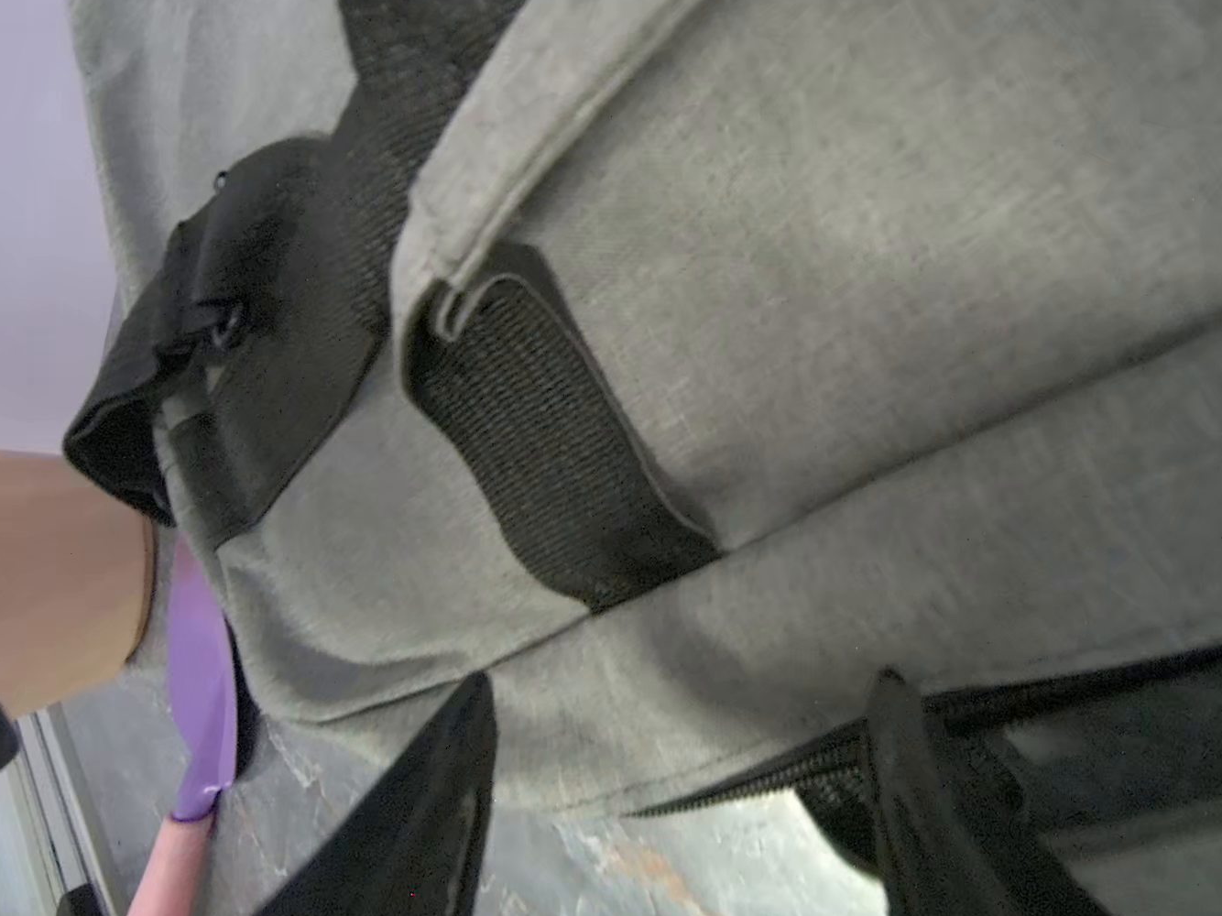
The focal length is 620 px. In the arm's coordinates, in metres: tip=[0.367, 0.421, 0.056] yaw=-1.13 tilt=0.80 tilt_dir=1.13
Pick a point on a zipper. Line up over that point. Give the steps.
Zipper: pixel (743, 788)
Going straight down, the gripper lands at: (697, 705)
Gap right in the picture ≈ 0.005 m
Gap up in the picture ≈ -0.013 m
Picture right, in the arm's axes = (cos(yaw), sin(yaw)) = (cos(-1.13), sin(-1.13)) = (0.427, -0.904)
Picture up, in the arm's axes = (-sin(yaw), cos(yaw)) = (0.904, 0.427)
Move = gap right · picture right + gap up · picture up = 0.005 · (0.427, -0.904) + (-0.013) · (0.904, 0.427) = (-0.010, -0.010) m
New position = tip + move = (0.367, 0.421) + (-0.010, -0.010) = (0.357, 0.411) m
Distance to move = √((-0.010)² + (-0.010)²) = 0.014 m
Lined up before moving (within 0.02 m)? 0.014 < 0.02, so yes
